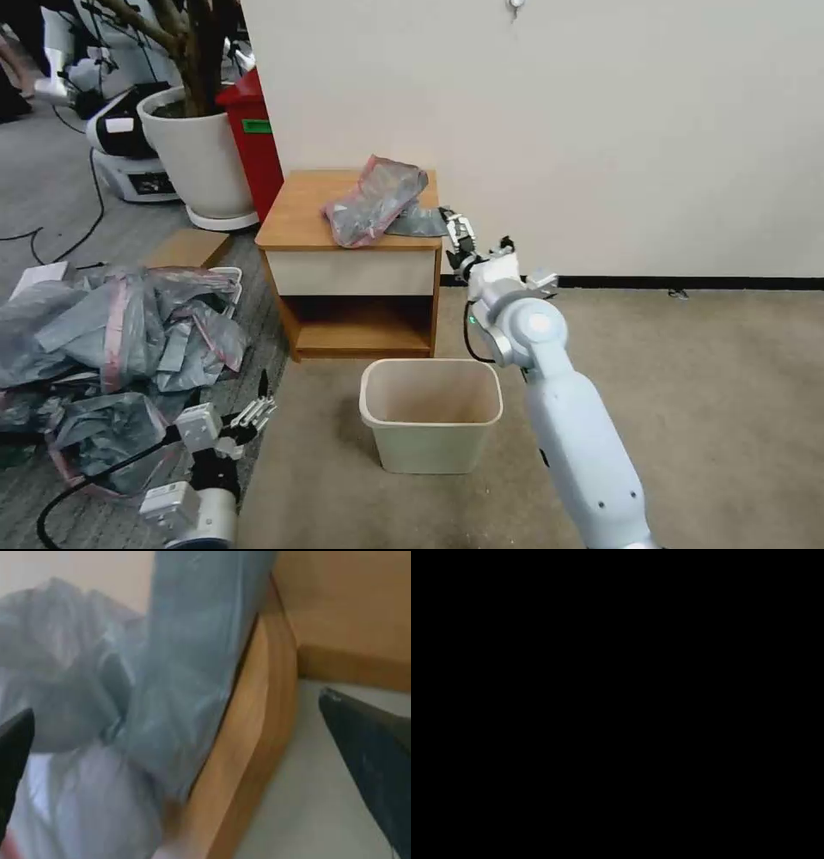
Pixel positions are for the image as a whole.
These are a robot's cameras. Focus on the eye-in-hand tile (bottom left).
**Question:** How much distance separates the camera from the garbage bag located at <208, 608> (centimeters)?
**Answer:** 15.6 cm

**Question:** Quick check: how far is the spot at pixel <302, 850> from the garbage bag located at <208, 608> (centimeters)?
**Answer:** 14.4 cm

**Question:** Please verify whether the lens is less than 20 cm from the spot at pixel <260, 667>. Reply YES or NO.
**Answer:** YES

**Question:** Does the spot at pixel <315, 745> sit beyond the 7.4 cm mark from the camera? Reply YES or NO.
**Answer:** YES

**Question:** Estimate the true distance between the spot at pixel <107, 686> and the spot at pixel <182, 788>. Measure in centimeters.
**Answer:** 6.3 cm

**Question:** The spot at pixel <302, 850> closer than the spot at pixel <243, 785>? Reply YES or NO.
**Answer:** NO

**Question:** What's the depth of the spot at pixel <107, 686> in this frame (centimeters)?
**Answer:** 19.8 cm

